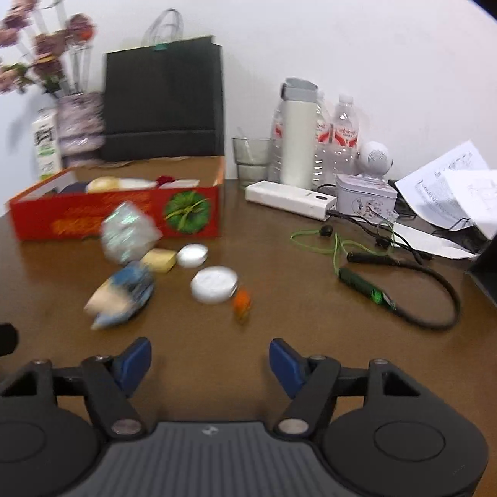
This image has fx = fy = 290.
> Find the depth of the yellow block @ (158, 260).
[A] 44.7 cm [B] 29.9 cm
B
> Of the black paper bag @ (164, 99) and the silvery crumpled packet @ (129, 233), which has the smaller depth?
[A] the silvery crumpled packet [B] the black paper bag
A
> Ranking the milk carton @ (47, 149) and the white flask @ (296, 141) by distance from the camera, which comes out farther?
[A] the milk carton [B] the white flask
A
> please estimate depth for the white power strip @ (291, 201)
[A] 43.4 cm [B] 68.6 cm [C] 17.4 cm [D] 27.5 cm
A
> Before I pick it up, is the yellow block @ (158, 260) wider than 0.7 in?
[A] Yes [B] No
A
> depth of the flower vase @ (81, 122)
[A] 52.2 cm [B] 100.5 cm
A
